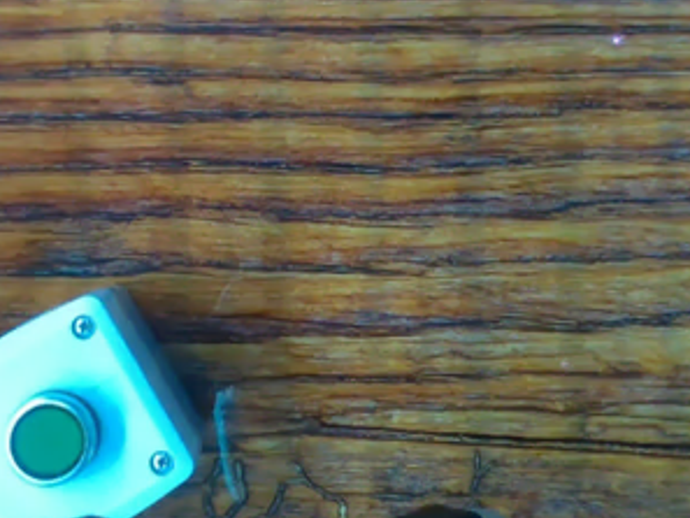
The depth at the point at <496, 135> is 424 mm.
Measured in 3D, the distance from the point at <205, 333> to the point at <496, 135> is 141 mm.
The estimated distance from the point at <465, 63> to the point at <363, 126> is 48 mm.
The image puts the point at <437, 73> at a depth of 422 mm.
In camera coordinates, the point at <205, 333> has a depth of 419 mm.
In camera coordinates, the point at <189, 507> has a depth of 420 mm.
